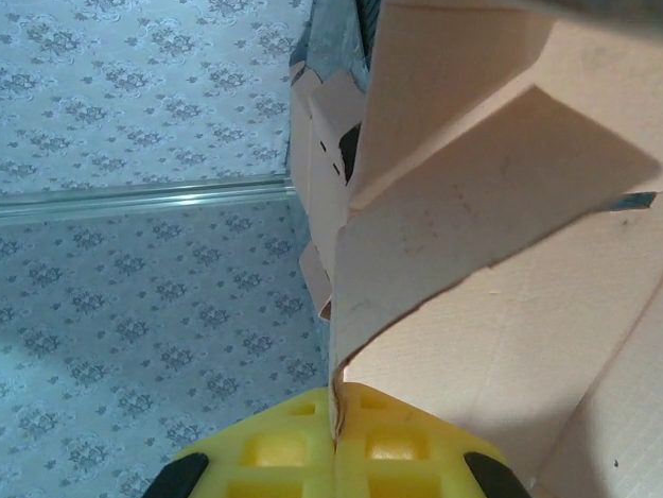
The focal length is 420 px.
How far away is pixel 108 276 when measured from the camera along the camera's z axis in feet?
2.29

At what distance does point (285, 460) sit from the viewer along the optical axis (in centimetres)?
7.2

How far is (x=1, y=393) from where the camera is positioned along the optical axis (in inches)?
23.52

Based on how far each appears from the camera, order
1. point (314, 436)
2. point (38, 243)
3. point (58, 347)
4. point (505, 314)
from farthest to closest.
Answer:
1. point (38, 243)
2. point (58, 347)
3. point (505, 314)
4. point (314, 436)

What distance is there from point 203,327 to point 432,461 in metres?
0.68

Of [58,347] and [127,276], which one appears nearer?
[58,347]

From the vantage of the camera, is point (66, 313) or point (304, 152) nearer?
point (304, 152)

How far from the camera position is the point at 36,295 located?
664 mm

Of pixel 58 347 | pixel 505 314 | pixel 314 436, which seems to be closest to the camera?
pixel 314 436

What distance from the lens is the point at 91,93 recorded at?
55.0cm

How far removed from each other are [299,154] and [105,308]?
41.4 centimetres

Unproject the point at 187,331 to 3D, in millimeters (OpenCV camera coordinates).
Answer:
(-239, 137, 684)

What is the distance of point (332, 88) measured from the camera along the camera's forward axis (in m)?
0.39

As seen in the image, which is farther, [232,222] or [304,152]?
[232,222]

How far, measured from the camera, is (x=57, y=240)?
0.71m

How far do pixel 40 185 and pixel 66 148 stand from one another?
0.11 meters

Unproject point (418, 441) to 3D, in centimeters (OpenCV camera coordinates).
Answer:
(1.5, 3.3, 7.0)

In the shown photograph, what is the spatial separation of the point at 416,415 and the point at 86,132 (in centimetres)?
68.3

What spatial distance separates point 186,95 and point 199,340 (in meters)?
0.38

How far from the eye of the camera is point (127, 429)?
606 millimetres

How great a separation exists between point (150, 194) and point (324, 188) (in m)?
0.44

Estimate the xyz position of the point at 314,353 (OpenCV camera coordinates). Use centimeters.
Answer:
(-2.9, 17.7, 70.5)

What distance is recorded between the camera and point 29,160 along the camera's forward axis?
0.63 meters
